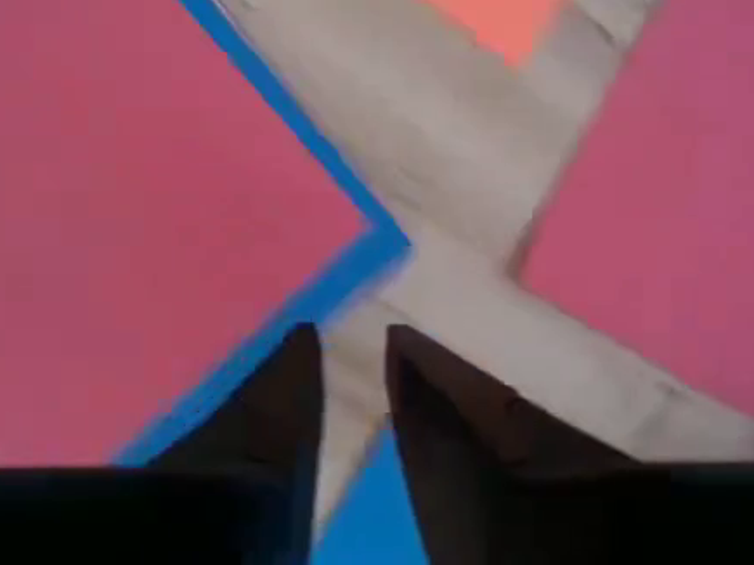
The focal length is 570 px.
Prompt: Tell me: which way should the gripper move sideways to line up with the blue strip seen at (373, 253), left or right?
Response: right

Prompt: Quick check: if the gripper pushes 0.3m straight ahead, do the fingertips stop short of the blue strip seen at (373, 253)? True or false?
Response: false

